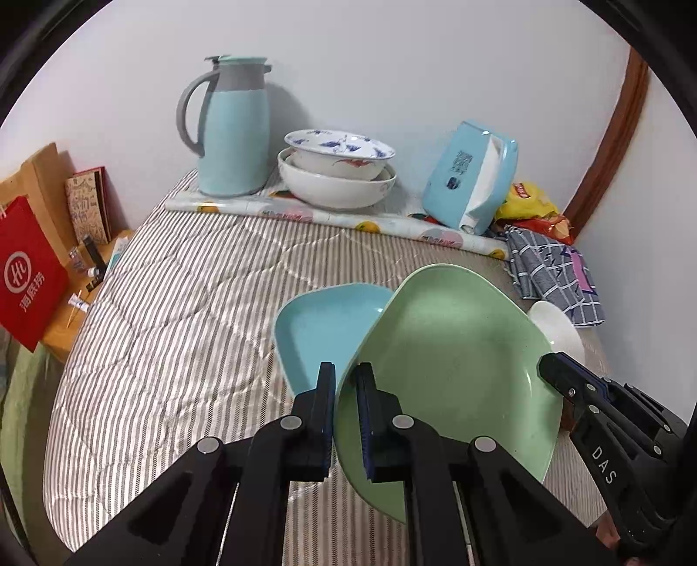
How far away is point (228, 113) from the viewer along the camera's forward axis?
0.953 feet

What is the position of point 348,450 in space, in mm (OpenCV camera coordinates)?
(2, 61, 99)

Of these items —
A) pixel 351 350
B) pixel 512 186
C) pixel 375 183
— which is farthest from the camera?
pixel 512 186

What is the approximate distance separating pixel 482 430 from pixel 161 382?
271mm

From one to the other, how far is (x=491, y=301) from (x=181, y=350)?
27.6cm

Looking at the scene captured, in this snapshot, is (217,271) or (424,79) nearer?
(217,271)

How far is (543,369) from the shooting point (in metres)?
0.139

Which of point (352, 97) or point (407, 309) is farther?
point (352, 97)

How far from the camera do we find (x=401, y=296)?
0.472 feet

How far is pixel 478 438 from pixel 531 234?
48.8 cm

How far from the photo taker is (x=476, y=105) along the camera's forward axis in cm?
38.5

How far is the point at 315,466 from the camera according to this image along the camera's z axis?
2.58 inches

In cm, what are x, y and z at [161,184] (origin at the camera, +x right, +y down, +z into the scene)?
(-43.5, -28.0, 48.2)

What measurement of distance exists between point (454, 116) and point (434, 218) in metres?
0.233

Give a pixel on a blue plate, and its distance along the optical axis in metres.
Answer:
(322, 327), 0.273 metres

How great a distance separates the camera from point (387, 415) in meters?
0.083

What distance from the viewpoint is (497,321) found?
161 mm

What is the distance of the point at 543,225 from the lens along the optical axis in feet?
1.456
